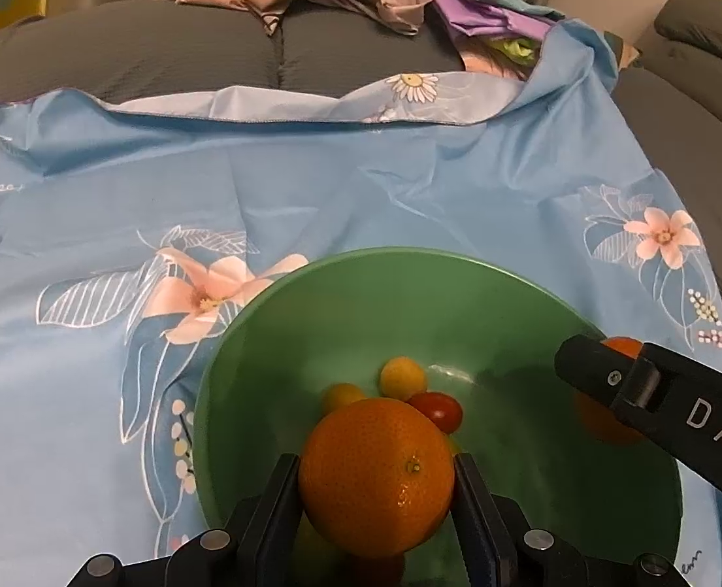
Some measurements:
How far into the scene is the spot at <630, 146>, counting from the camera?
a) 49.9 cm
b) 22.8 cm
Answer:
a
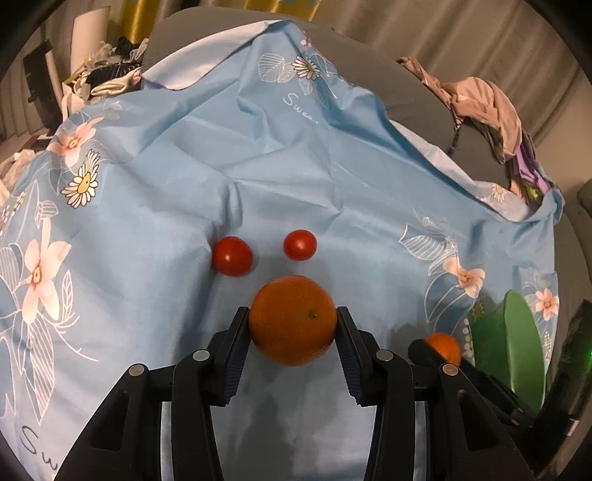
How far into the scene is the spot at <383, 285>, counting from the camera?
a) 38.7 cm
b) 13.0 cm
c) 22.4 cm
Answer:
c
